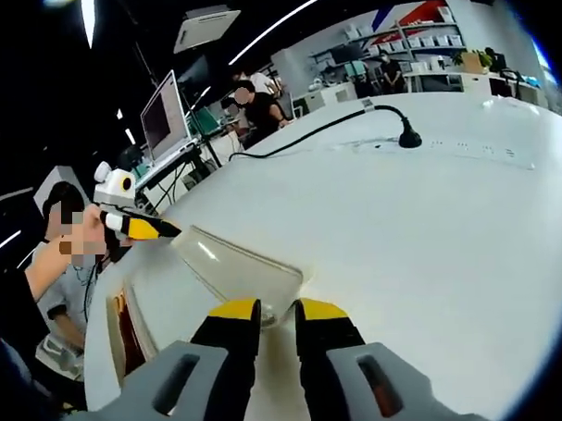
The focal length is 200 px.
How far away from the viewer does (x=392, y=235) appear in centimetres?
13.3

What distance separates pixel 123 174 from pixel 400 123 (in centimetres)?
52.4

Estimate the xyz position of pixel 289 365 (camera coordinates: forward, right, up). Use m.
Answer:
(0.088, 0.005, -0.090)

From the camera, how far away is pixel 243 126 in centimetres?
214.9

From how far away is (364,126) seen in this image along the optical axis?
369mm

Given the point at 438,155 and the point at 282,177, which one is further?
the point at 282,177

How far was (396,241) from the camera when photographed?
0.127 meters

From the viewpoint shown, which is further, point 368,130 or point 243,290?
point 368,130

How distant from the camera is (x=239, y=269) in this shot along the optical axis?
17.7 centimetres

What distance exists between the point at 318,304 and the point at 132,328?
8.90 inches

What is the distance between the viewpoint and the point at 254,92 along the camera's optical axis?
1886 millimetres

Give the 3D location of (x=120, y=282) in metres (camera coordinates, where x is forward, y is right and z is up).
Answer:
(0.264, -0.309, -0.140)

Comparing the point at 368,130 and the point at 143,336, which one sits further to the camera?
the point at 368,130

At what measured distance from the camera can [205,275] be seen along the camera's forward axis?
0.189m

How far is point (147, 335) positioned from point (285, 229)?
0.195 meters

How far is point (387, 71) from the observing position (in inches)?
105.53

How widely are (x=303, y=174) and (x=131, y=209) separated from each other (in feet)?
1.005

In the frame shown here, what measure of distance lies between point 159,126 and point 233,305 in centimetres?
68.4

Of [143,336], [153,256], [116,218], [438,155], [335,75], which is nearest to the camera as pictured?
[143,336]

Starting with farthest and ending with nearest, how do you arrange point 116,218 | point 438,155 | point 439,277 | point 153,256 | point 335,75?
point 335,75, point 153,256, point 116,218, point 438,155, point 439,277

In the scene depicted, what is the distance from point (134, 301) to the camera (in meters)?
0.199

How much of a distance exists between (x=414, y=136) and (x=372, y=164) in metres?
0.081

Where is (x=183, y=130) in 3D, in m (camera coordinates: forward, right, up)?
(0.469, -0.272, 0.224)
